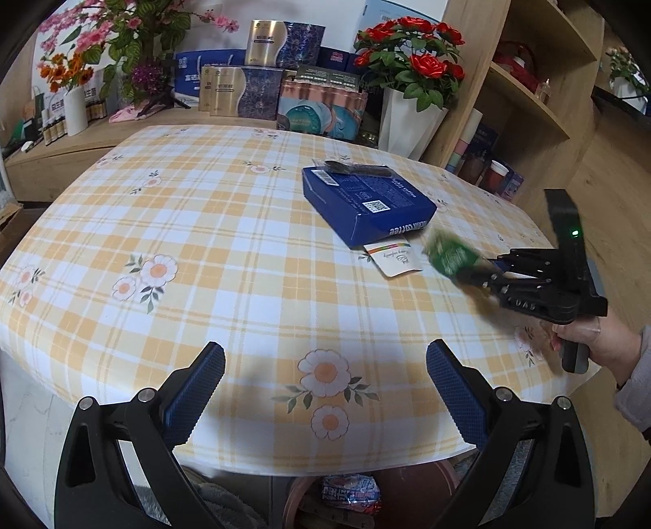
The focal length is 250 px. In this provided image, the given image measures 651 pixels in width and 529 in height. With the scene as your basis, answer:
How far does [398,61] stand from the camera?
0.39 meters

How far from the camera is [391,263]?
25.5 cm

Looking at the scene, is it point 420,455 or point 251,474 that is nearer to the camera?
point 251,474

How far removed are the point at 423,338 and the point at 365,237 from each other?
116 mm

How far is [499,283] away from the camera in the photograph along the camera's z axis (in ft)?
0.67

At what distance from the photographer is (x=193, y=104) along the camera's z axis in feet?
2.10

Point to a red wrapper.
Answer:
(350, 493)

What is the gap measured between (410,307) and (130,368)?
25.3 centimetres

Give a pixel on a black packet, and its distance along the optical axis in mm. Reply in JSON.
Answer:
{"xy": [354, 167], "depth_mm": 320}

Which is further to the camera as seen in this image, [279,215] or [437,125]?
[437,125]

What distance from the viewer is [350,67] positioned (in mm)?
576

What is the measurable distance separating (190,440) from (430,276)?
0.28m

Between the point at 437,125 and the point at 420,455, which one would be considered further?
the point at 437,125

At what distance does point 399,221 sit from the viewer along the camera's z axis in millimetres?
264

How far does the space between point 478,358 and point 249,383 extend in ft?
0.71

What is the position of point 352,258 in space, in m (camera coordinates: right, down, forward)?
(0.031, -0.013, 0.264)

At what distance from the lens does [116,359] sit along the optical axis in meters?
0.13

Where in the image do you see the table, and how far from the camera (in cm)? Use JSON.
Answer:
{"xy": [204, 243], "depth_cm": 23.0}

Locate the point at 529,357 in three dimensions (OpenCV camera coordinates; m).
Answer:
(0.261, 0.110, 0.224)

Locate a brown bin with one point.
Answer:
(406, 496)

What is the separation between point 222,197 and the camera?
0.29m
